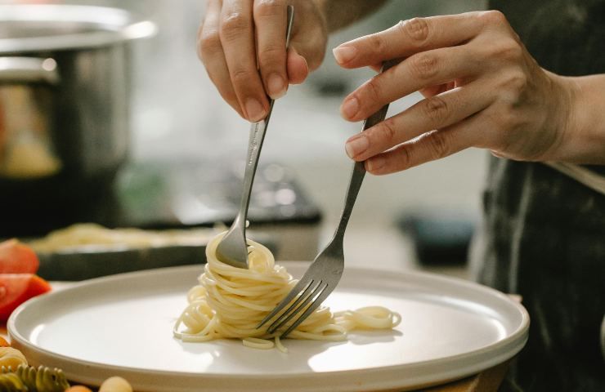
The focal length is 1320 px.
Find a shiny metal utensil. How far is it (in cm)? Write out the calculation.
Position in the image: (325, 258)
Edges: (284, 336), (392, 64)
Apparent span = √((392 − 284)² + (336 − 64)²) = 293 px
Physical span ≈ 18.1 cm
Distance = focal length × physical span ÷ apparent span = 1320 × 18.1 ÷ 293 = 81.5 cm
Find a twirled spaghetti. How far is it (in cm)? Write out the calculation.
Position in the image: (257, 300)
Edges: (188, 295), (397, 322)
Apparent span = √((397 − 188)² + (322 − 295)²) = 211 px
Physical span ≈ 13.3 cm
Distance = focal length × physical span ÷ apparent span = 1320 × 13.3 ÷ 211 = 83.2 cm
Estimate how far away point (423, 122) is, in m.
0.795
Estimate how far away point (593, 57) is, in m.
0.996
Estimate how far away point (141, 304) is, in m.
0.874
